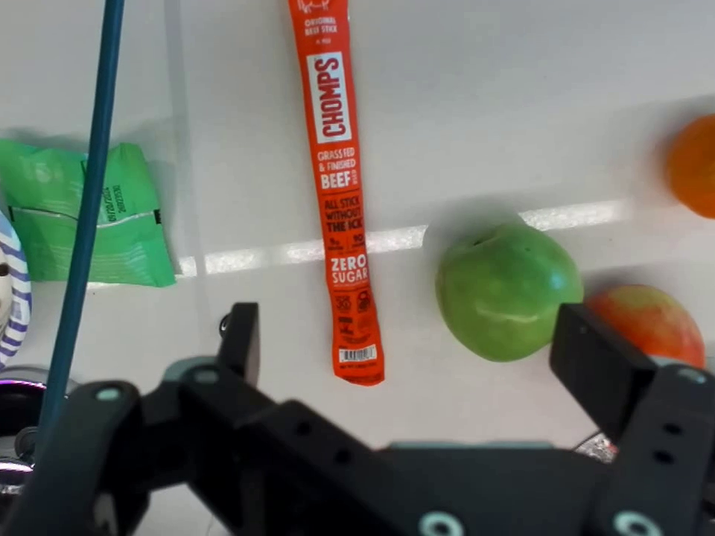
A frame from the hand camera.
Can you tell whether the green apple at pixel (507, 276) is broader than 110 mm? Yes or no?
No
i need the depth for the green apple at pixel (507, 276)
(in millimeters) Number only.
269
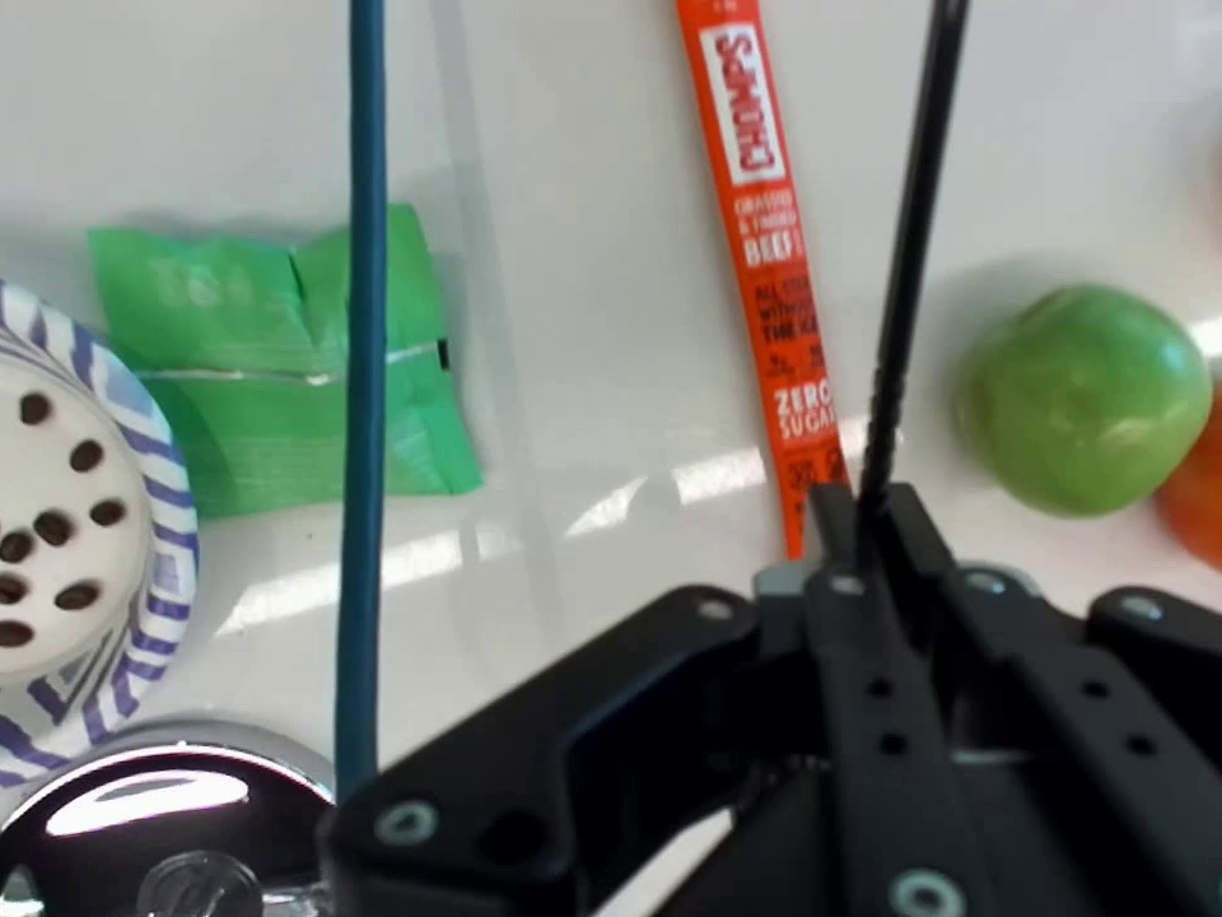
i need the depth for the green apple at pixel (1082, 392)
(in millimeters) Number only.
272
